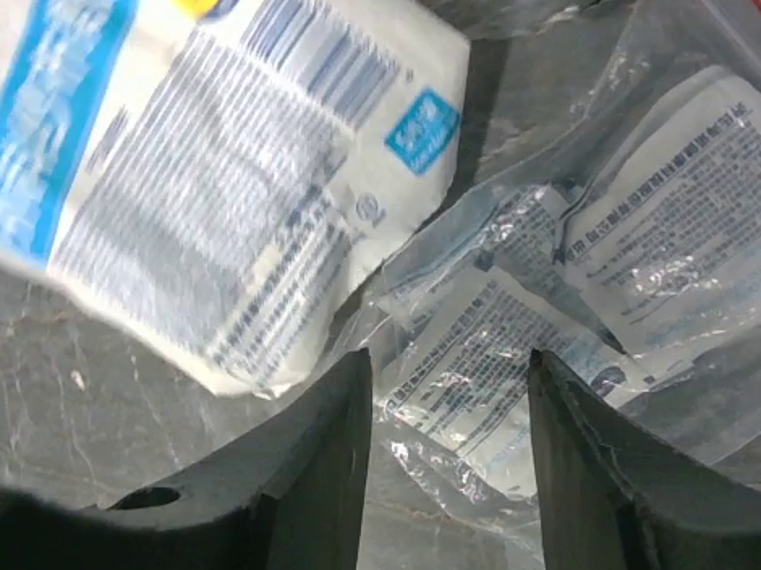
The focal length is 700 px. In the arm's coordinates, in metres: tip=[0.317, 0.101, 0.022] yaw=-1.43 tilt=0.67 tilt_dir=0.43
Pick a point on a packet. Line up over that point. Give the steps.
Packet: at (133, 85)
Spot straight below the gripper: (448, 364)
Offset right in the picture ~ -0.062 m
Offset up in the picture ~ 0.057 m
Picture right, in the arm's axes = (cos(yaw), sin(yaw)) = (cos(-1.43), sin(-1.43)) = (0.140, -0.990)
Picture up, in the arm's axes = (-sin(yaw), cos(yaw)) = (0.990, 0.140)
Move = offset right * picture right + offset up * picture up = -0.062 * (0.140, -0.990) + 0.057 * (0.990, 0.140) = (0.048, 0.069) m
New position = tip + move = (0.317, 0.101) + (0.048, 0.069) = (0.365, 0.170) m
Length of the move = sqrt(0.048**2 + 0.069**2) = 0.084 m
Lined up to begin with (within 0.02 m)? 0.084 >= 0.02, so no
